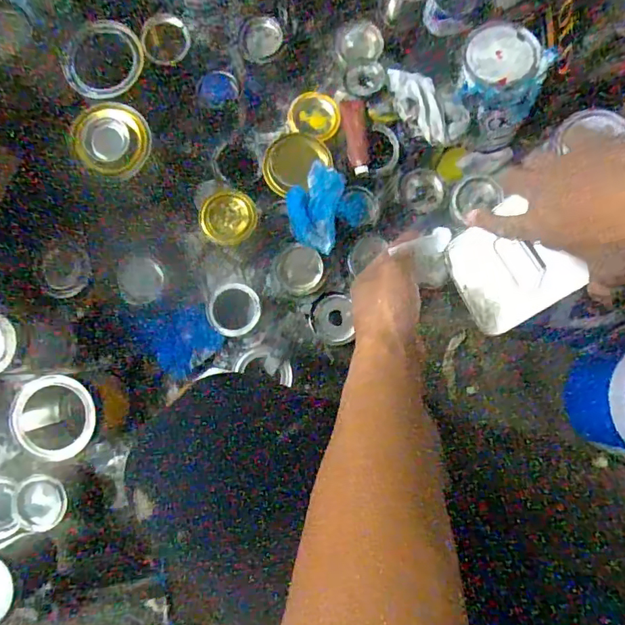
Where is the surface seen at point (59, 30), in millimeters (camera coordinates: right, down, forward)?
(-320, -357, 619)

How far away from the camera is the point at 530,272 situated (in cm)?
43.3

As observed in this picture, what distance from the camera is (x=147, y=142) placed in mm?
648

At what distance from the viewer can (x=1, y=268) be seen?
569 mm

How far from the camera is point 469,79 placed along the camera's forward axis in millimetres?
645

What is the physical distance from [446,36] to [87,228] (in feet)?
1.78

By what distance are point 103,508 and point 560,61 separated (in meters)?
0.86

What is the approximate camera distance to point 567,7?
588 mm

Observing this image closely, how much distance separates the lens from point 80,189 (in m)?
0.64

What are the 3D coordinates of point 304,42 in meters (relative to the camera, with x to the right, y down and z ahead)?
(-0.011, -0.396, 0.718)

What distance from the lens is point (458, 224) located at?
704 millimetres

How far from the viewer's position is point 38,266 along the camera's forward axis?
606mm

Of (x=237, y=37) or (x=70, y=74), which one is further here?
(x=237, y=37)

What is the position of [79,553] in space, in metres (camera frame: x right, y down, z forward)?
(-0.325, 0.337, 0.684)

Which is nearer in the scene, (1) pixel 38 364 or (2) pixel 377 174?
(1) pixel 38 364

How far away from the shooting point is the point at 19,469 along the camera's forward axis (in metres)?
0.76

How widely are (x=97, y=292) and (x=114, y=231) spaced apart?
0.09 m

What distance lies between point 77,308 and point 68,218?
0.12 meters

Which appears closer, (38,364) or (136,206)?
(38,364)

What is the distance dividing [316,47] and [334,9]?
0.05 m

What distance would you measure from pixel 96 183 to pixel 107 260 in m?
0.10
